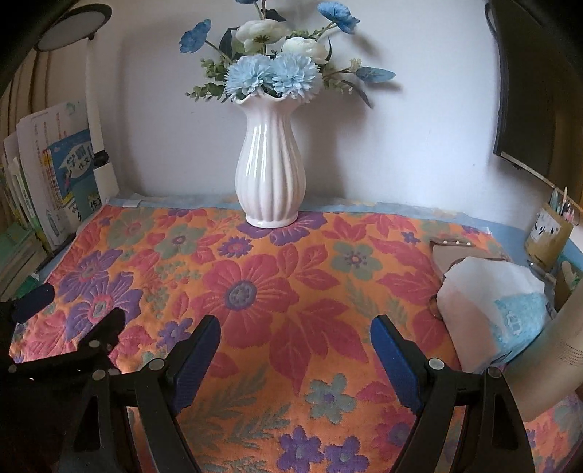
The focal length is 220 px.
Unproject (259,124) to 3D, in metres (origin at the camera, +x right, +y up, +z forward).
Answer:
(-0.039, 0.152, 0.222)

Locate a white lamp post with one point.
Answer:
(96, 120)

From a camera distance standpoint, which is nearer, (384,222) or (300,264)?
(300,264)

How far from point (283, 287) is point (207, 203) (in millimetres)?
223

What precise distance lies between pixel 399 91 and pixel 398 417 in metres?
0.418

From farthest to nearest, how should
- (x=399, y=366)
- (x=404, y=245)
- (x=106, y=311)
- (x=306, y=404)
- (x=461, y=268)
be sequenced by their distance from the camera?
(x=404, y=245)
(x=106, y=311)
(x=461, y=268)
(x=306, y=404)
(x=399, y=366)

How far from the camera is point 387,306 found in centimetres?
19.1

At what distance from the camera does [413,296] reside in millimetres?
198

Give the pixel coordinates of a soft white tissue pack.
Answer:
(492, 309)

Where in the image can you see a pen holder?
(548, 237)

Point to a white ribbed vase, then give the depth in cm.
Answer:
(272, 175), 24.4 cm

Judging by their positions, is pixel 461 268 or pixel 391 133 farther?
pixel 391 133

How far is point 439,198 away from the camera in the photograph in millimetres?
366

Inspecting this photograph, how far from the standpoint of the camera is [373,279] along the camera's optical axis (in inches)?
8.63

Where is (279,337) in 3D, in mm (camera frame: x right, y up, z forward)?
(-11, -62, 167)

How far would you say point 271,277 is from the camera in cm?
22.1

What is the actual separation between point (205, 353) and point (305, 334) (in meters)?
0.095

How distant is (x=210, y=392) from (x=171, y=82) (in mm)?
456

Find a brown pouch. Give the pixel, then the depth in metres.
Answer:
[459, 251], 0.209 metres

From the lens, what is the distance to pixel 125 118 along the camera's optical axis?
0.972ft

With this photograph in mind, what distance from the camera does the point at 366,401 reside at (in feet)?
0.407

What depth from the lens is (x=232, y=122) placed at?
1.044ft
